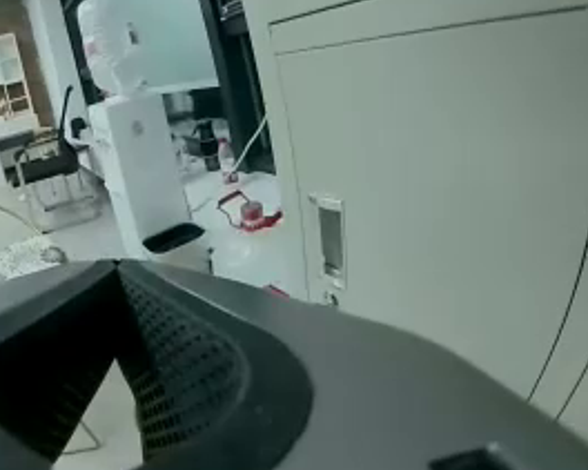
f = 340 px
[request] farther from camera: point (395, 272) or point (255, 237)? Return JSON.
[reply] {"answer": "point (255, 237)"}
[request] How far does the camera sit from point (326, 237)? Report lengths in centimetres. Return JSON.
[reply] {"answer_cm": 40.0}
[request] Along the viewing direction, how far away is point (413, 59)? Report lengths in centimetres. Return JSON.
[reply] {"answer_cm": 23.8}
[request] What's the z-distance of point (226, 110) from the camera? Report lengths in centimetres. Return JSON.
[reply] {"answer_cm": 141.2}
